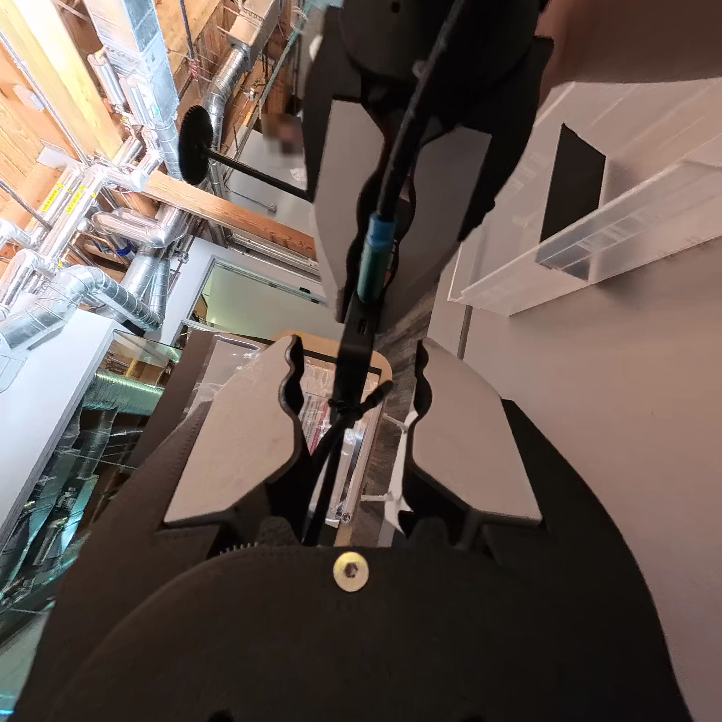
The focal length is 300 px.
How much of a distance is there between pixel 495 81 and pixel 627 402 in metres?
0.29

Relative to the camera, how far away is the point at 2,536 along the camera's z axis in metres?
2.04

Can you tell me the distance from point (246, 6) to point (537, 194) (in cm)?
544.2

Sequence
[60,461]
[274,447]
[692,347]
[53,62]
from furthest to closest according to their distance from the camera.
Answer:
[60,461], [53,62], [692,347], [274,447]

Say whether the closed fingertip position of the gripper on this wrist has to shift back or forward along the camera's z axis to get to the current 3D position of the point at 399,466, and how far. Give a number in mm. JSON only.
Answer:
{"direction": "forward", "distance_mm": 487}

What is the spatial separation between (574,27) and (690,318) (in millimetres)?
237

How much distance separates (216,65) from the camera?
12.328 feet

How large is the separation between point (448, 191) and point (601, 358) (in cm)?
29.1

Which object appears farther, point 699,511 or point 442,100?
point 699,511

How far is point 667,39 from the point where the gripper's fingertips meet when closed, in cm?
21.2

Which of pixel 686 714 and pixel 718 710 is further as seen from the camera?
pixel 718 710

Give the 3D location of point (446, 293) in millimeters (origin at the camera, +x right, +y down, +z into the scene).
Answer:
(205, -162, 726)

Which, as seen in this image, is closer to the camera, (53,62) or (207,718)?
(207,718)

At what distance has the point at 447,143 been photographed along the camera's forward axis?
0.12 metres

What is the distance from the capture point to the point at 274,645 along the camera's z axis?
0.139ft

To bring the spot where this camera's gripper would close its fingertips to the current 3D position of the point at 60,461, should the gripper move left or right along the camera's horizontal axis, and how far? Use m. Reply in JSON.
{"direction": "left", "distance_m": 2.852}

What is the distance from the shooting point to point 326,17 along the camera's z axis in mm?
121

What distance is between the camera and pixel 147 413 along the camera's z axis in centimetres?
482.3

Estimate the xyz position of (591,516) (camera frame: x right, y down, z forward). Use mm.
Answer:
(47, 32, 62)

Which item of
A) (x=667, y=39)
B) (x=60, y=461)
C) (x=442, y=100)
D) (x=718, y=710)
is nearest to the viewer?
(x=442, y=100)

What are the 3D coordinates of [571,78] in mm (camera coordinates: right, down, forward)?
(121, -163, 174)

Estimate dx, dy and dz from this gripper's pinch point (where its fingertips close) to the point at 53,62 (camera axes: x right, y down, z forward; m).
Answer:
(-1.864, -1.803, 1.693)

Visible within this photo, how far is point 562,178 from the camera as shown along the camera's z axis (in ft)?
1.18

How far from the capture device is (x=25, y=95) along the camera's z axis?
2.04m

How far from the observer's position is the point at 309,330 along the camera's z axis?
4.71 m

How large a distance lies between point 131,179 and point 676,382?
337.3 centimetres

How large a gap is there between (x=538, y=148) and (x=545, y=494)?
51.4 cm
